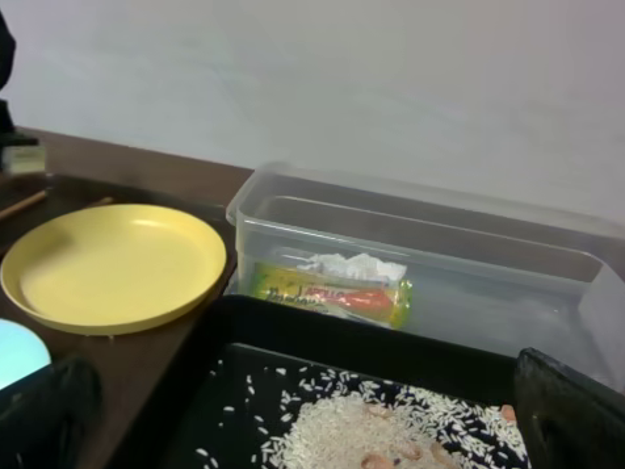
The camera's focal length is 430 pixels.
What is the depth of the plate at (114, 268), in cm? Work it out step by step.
Physical span ≈ 18.0 cm
Edges: (1, 269), (222, 269)
Span in the image = 222 - 1 = 221 px
Depth = focal length * physical span / span in the image = 430 * 18.0 / 221 = 35.0 cm
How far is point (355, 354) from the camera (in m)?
0.31
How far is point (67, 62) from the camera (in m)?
0.62
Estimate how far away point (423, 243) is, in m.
0.40
